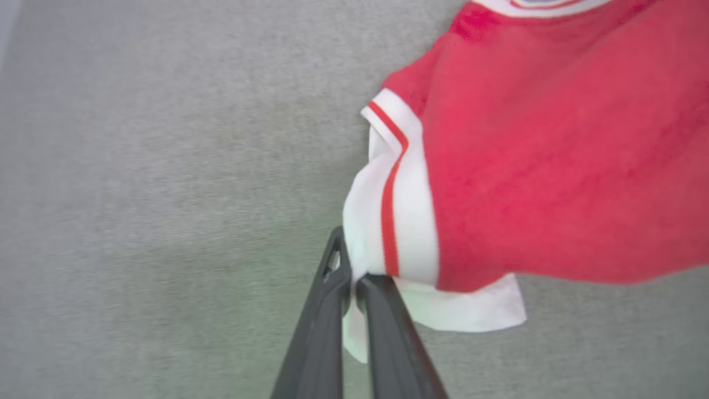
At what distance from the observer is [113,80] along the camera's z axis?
0.183 m

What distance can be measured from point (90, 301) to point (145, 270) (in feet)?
0.139

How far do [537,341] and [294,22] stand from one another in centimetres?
22.9

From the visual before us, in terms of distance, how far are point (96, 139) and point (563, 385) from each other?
309 millimetres

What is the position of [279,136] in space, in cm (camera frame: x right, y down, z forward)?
(-4.3, -3.2, 15.6)

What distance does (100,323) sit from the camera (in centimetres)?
15.0

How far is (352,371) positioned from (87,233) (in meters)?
0.178

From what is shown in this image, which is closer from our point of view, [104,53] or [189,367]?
[189,367]

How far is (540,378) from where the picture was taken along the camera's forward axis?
129 millimetres

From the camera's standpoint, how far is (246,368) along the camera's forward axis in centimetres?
13.9

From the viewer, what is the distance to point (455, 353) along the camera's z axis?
0.437ft

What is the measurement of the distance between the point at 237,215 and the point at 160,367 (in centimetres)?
9.3

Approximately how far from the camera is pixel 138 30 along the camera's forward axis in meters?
0.191

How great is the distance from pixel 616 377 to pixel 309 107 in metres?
0.215

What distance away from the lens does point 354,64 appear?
16.2 centimetres

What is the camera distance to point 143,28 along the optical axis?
191 mm

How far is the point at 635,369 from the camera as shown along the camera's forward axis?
126mm

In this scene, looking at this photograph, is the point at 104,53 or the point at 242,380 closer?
the point at 242,380

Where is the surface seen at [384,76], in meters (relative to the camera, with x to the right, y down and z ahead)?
(0.018, -0.068, 0.158)

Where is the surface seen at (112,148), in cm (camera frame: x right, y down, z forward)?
(-15.6, -2.9, 17.0)
